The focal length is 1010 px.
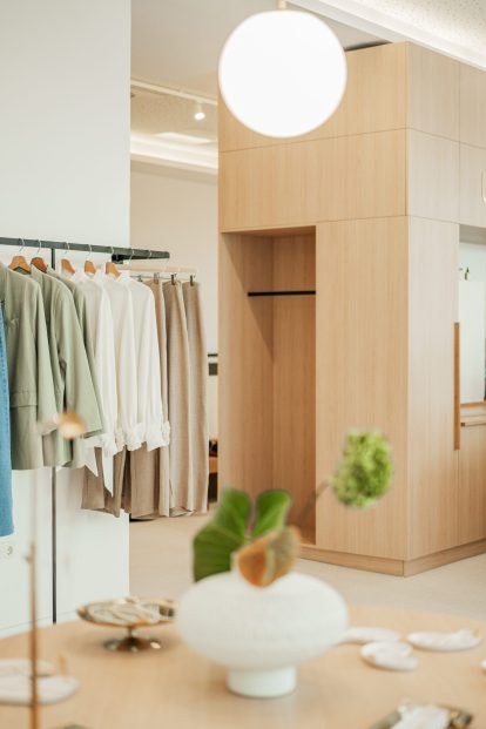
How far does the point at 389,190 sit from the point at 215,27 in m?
1.41

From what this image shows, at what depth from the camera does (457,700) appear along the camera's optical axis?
1.79 metres

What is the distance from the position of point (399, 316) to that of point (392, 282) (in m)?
0.20

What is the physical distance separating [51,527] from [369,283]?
2.44 m

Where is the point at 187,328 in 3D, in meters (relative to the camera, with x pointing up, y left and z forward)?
(0.17, 0.26, 4.73)

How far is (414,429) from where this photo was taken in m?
5.86

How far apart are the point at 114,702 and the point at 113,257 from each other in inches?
124

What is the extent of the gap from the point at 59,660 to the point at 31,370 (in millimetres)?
2085

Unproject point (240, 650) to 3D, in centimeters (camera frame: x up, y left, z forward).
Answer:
(-48, 0, 170)

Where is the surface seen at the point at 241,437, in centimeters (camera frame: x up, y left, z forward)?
(-48, 1, 663)

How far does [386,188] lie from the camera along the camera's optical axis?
5.83m

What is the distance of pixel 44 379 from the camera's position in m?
3.96

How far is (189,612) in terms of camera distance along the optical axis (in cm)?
177

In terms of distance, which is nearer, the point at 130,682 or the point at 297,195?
the point at 130,682

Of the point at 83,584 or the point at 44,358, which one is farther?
the point at 83,584

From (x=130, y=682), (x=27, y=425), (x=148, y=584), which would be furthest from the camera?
(x=148, y=584)

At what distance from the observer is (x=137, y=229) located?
9.58 meters

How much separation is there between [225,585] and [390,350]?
13.8 ft

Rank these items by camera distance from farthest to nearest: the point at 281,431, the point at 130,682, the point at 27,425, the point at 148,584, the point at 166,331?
the point at 281,431 → the point at 148,584 → the point at 166,331 → the point at 27,425 → the point at 130,682

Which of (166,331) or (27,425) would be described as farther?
(166,331)

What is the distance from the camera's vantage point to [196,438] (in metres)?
4.75

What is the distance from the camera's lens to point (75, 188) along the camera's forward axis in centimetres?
464

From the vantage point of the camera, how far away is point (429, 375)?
5.95 metres
